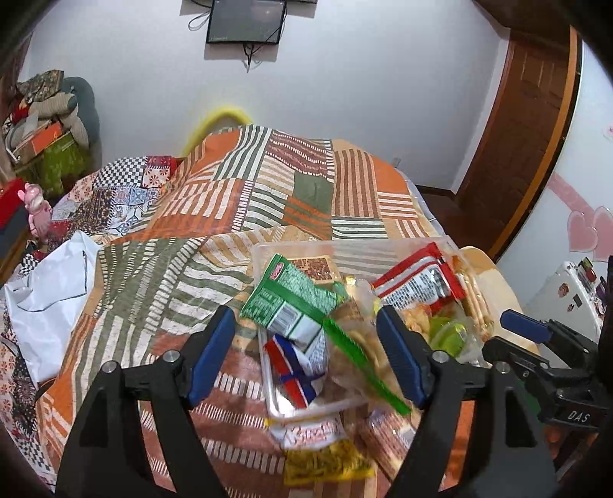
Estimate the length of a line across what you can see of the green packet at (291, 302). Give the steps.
True span ~ 4.8 cm
Edge pixels: (271, 332), (308, 277)
Span in pixels = sqrt((308 - 271)**2 + (332 - 277)**2) = 66 px
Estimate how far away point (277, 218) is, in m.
0.46
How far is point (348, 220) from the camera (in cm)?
54.2
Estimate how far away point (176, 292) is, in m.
0.23
